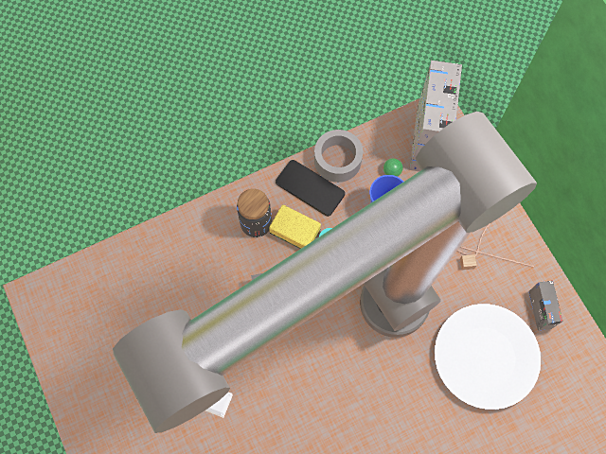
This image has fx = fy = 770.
A string stretched from the jar located at <254, 213> to the plate located at <488, 357> would measure 0.6 m.
The scene depth at the jar located at <254, 213> is 1.6 m.
The box located at <436, 104> sits 1.5 m from the camera.
Between point <183, 330> and the ball located at <393, 167>, the nearer to the camera turns out to be point <183, 330>.
